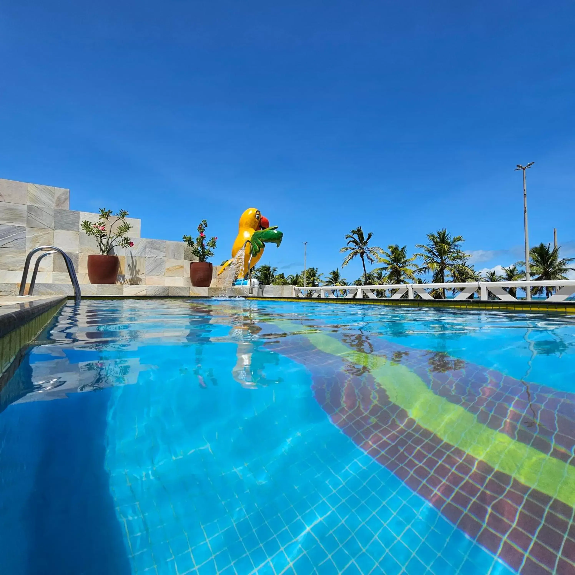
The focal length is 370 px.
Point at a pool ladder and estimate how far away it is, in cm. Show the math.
Pixel: (37, 265)
Edges: (24, 264), (77, 276)
Span in pixels = √((77 − 24)² + (276 − 264)²) = 54 px
Actual span ≈ 70.1 cm
Depth = focal length × actual span / span in pixels = 370 × 70.1 / 54 = 480.3 cm
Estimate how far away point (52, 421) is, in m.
2.058
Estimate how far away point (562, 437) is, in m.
2.062
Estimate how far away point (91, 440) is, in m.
2.042
